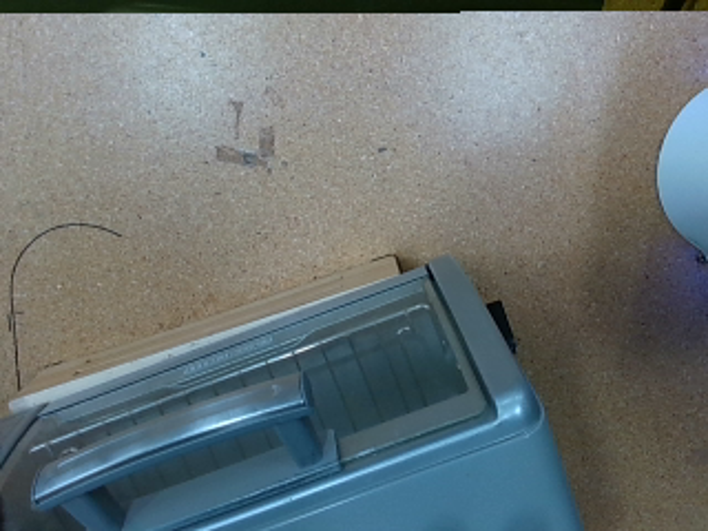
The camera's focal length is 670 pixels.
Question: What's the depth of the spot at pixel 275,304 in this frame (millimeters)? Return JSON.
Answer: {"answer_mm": 517}

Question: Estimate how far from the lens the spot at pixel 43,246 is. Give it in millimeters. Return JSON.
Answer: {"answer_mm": 535}

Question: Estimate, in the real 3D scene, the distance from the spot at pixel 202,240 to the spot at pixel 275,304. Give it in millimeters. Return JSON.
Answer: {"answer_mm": 81}

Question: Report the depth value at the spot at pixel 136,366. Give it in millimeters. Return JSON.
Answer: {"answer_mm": 489}

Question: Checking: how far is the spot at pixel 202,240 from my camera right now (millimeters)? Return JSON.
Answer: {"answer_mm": 537}

